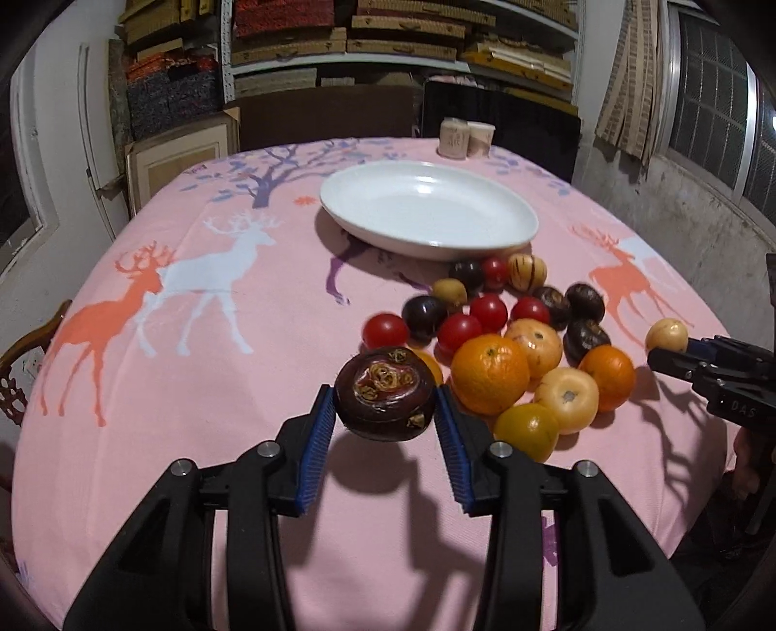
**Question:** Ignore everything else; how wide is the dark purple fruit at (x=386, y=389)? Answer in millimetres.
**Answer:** 39 mm

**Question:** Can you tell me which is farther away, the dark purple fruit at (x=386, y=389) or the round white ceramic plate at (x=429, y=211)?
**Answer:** the round white ceramic plate

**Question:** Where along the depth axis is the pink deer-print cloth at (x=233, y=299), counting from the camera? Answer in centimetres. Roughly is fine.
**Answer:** 23 cm

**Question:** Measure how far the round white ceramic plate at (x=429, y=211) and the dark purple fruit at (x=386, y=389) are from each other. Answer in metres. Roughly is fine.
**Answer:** 0.30 m

